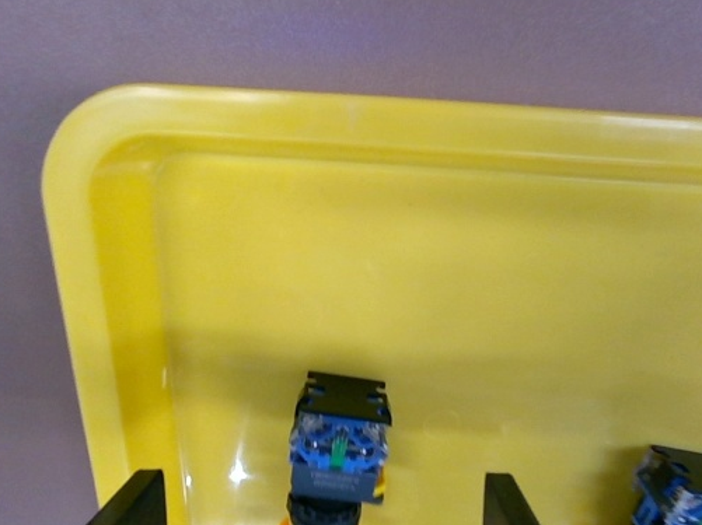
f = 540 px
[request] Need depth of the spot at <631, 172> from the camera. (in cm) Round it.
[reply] about 18 centimetres
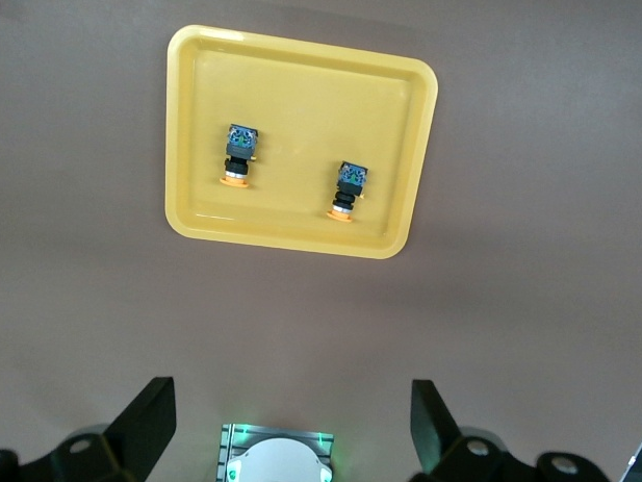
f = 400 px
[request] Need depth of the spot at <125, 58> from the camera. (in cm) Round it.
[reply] about 50 centimetres
